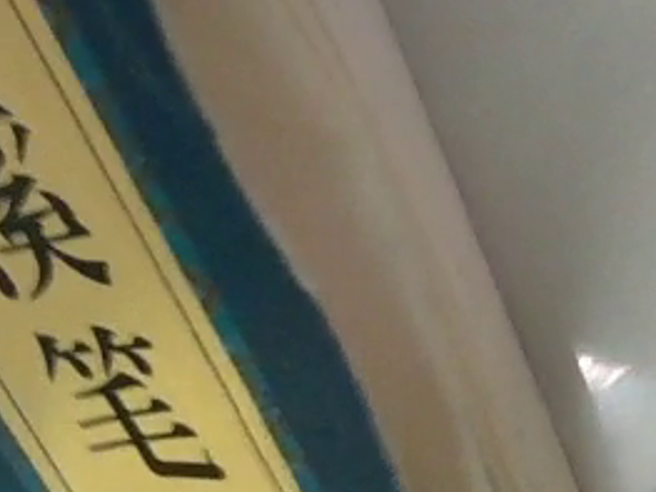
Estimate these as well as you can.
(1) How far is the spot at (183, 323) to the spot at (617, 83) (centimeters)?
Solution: about 3.7 centimeters
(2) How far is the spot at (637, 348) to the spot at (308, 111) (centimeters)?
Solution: about 3.5 centimeters
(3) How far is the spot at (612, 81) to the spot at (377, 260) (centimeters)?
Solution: about 2.2 centimeters
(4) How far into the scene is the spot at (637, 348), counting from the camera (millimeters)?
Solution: about 83 millimeters
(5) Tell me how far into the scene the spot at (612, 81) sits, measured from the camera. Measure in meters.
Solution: about 0.073 meters
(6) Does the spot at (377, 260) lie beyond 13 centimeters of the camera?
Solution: no
